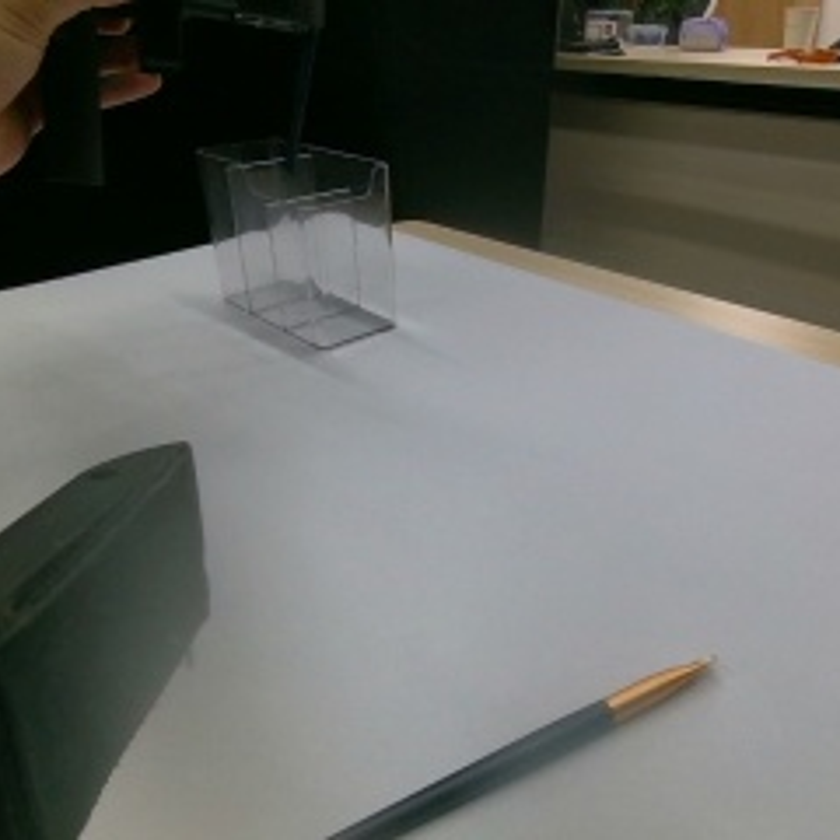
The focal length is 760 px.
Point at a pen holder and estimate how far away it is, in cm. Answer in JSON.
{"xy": [299, 211], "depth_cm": 41.9}
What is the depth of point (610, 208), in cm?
179.7
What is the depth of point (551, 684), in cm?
23.5
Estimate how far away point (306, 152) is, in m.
0.485
